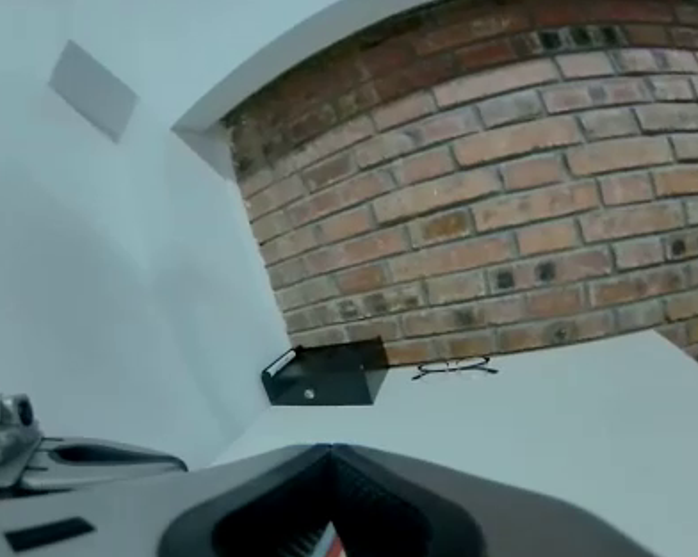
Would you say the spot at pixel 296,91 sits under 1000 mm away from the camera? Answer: Yes
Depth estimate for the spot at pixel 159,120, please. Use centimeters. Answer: 47.6 cm from the camera.
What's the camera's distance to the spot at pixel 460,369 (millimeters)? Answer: The camera is 475 mm from the spot at pixel 460,369.
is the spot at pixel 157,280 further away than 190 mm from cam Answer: Yes
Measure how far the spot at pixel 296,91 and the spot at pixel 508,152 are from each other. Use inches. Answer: They're about 17.7 in apart.
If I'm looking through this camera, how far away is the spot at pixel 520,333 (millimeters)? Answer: About 464 mm.
